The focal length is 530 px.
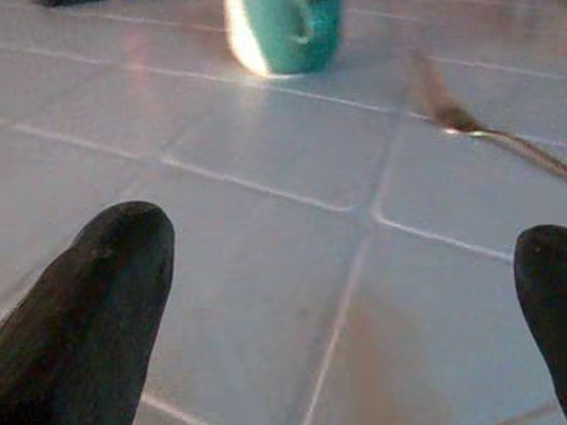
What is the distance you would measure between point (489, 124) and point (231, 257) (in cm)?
16.6

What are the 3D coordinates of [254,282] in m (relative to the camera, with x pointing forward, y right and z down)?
(0.185, -0.010, 0.024)

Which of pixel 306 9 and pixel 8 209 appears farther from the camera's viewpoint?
pixel 306 9

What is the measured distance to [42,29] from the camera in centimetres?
48.0

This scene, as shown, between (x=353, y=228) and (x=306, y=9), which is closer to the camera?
(x=353, y=228)

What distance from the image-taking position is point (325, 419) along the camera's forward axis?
14.0 centimetres

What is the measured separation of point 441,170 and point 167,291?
0.561ft

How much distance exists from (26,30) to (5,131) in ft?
0.739

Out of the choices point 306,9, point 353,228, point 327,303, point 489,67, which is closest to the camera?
point 327,303

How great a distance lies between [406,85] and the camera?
0.329 metres

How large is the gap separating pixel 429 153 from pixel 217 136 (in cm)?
10.9

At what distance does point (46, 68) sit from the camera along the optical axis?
38.7 cm

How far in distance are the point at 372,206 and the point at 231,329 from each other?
0.274ft

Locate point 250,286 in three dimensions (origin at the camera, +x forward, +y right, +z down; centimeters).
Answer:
(18.3, -1.1, 2.5)

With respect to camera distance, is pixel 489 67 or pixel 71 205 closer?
pixel 71 205

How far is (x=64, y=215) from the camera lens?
0.226 meters

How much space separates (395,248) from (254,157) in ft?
0.304

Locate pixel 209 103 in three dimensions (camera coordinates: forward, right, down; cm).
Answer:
(31.8, -4.4, -6.5)

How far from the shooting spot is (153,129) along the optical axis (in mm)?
290

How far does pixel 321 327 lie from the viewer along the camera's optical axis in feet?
0.545

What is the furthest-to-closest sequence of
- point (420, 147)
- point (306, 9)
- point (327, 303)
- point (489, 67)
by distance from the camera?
point (489, 67), point (306, 9), point (420, 147), point (327, 303)

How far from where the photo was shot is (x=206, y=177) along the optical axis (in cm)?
24.4

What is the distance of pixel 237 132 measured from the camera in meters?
0.283
